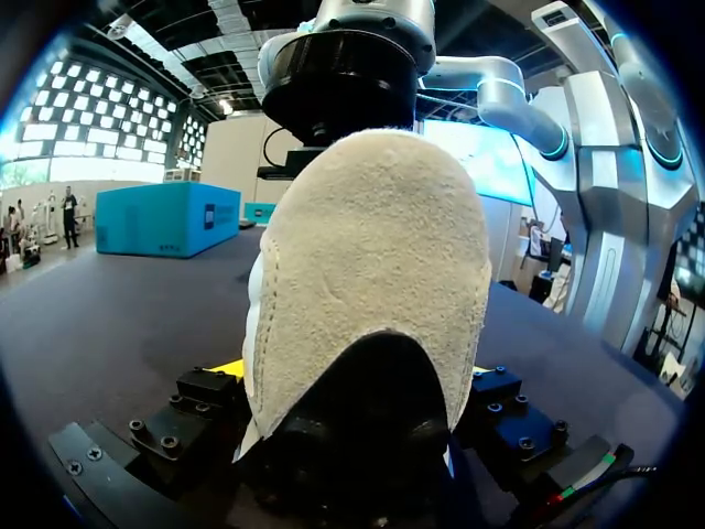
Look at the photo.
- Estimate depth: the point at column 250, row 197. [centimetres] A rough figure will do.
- 224 centimetres.
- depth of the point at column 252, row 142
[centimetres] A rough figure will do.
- 209 centimetres.
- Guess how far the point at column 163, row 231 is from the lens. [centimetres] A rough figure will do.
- 33 centimetres.
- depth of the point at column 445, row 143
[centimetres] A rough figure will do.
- 171 centimetres.
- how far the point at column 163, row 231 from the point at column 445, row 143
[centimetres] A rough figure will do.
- 209 centimetres.
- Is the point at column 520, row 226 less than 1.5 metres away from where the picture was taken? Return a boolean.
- False
